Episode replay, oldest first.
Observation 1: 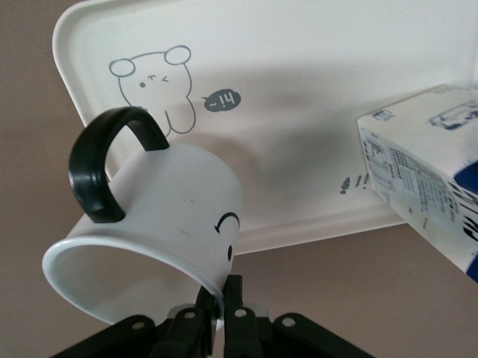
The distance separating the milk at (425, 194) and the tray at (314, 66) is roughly 4.6 inches.
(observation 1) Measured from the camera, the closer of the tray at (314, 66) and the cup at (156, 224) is the cup.
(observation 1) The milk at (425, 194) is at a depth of 6.8 inches.
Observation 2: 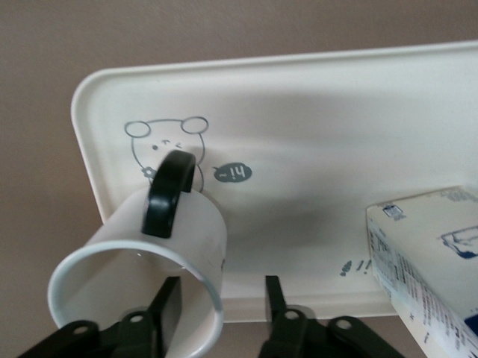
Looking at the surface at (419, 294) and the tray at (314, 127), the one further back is the tray at (314, 127).
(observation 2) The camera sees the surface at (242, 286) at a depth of 10.2 inches.
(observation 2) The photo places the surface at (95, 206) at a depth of 9.2 inches.
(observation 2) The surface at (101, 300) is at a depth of 7.4 inches.
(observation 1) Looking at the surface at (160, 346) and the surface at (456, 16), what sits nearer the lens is the surface at (160, 346).
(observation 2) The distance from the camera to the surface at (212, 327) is 6.6 inches.
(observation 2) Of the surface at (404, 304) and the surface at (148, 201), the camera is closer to the surface at (148, 201).
